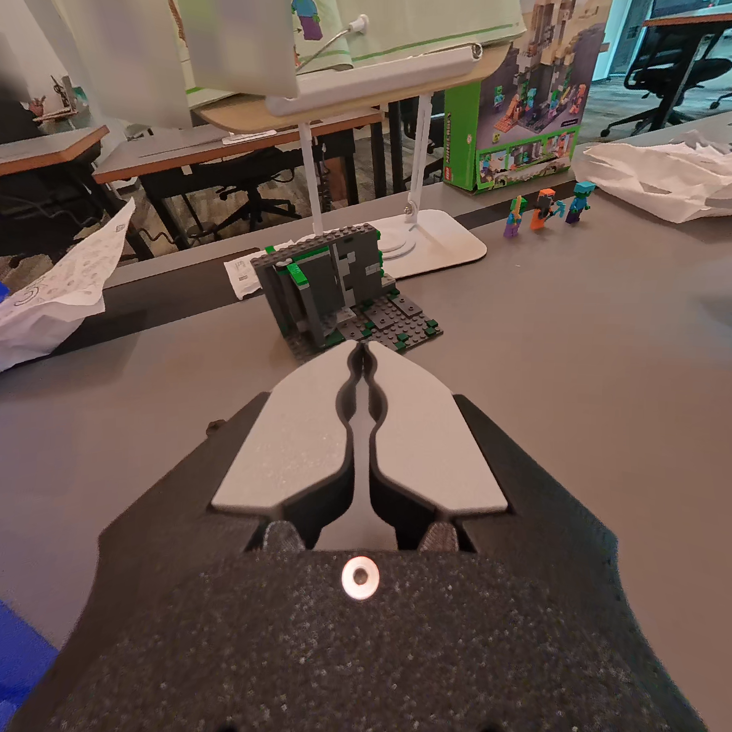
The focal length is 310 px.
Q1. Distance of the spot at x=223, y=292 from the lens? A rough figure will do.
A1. about 15 in

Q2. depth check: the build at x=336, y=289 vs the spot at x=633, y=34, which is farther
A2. the spot at x=633, y=34

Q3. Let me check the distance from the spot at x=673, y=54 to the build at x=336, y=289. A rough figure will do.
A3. about 152 in

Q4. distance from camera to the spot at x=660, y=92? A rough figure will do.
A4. about 96 in

